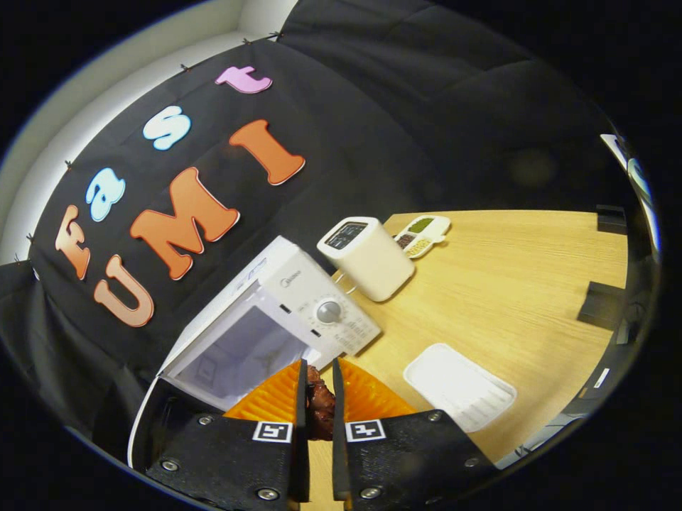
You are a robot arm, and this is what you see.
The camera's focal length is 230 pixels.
please estimate depth for the white microwave seen at (280, 312)
Measure in cm.
Around 33.1 cm

What's the range from the camera to the white tray seen at (458, 387) in cm?
Around 23.4 cm

At what distance from the camera does the wooden table seen at (515, 299) appear in cm?
Around 28.2 cm

Seen from the camera, which is farther off, pixel (450, 385) or pixel (315, 204)?
Pixel (315, 204)

Tell me the distance from the camera to pixel (349, 247). Measure in cm.
Around 42.4 cm

Tell me by how much pixel (395, 166) is farther from the camera than pixel (349, 317). Measure in cm.
Around 51.1 cm

